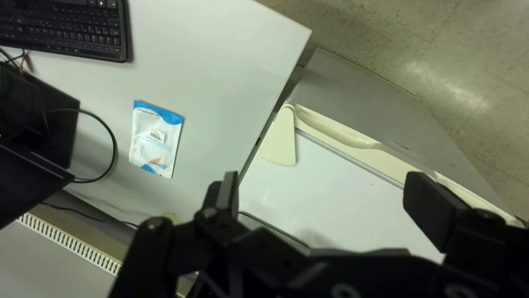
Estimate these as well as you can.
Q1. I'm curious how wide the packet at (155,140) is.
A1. 122 millimetres

